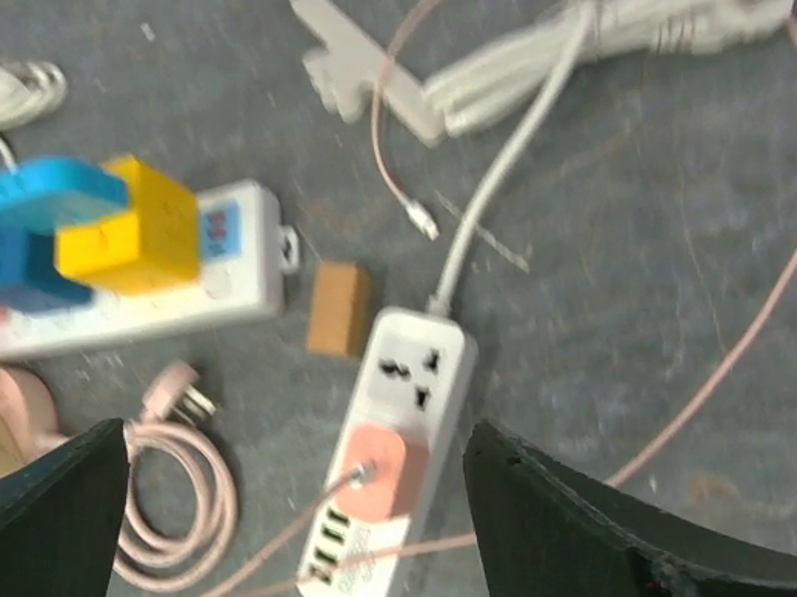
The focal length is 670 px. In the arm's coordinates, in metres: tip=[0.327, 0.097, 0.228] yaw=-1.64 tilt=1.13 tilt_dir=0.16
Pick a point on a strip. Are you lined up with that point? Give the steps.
Strip: pixel (411, 362)
Spot straight below the gripper: (485, 460)
Error right in the picture ≈ -0.029 m
Error up in the picture ≈ 0.049 m
Picture right, in the arm's axes = (cos(yaw), sin(yaw)) = (cos(-1.64), sin(-1.64)) = (-0.069, -0.998)
Picture up, in the arm's axes = (-sin(yaw), cos(yaw)) = (0.998, -0.069)
Move = error right * picture right + error up * picture up = -0.029 * (-0.069, -0.998) + 0.049 * (0.998, -0.069) = (0.051, 0.026) m
New position = tip + move = (0.327, 0.097) + (0.051, 0.026) = (0.378, 0.123) m
Distance to move = sqrt(0.051^2 + 0.026^2) = 0.057 m
Lined up (within 0.02 m)? 0.057 >= 0.02, so no
